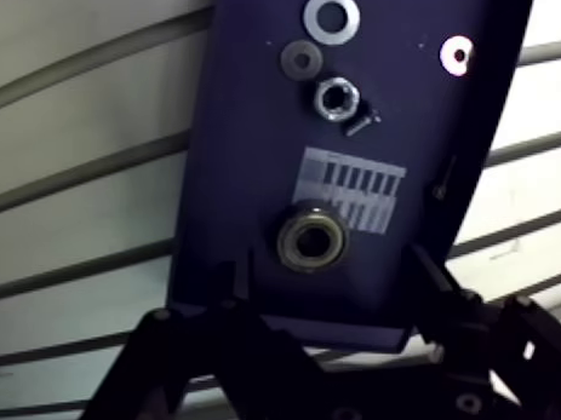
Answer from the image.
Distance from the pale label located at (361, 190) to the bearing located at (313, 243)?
Around 3.4cm.
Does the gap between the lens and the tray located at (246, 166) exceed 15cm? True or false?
True.
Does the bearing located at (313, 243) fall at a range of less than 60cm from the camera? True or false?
True.
